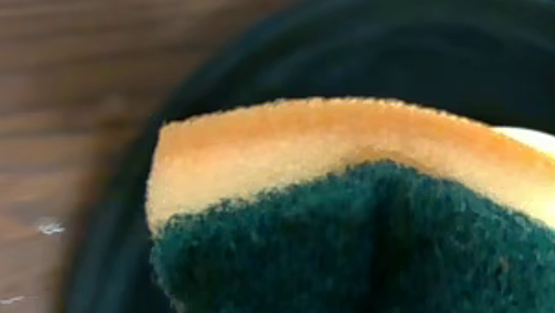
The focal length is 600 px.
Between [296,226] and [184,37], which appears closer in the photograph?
[296,226]

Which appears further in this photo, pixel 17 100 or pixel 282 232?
pixel 17 100

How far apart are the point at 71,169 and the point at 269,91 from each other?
8.5cm

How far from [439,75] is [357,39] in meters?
0.044

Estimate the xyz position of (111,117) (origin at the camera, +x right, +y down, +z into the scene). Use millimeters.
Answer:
(-66, -15, 256)

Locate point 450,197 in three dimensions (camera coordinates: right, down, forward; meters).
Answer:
(0.023, 0.005, 0.078)

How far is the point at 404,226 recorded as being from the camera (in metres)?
0.077

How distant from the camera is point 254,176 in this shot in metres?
0.084

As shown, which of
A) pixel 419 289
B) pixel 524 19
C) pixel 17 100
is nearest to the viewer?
pixel 419 289

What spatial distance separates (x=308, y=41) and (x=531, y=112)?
119 mm

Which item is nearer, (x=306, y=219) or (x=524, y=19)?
(x=306, y=219)

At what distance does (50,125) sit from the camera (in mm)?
252

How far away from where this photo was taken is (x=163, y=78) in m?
0.263

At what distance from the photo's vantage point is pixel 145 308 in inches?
9.49

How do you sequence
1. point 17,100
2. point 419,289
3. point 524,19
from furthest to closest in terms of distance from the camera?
1. point 524,19
2. point 17,100
3. point 419,289

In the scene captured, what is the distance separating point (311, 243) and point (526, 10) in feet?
0.836

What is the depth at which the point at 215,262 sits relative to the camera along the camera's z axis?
8.0 cm

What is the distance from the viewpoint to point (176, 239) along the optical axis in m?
0.082

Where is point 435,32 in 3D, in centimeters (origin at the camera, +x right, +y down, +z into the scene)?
(7.5, -5.8, 28.2)

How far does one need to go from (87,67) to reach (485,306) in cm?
21.7

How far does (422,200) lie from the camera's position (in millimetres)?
77

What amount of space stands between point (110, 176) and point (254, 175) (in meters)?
0.179

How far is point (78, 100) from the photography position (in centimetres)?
25.5
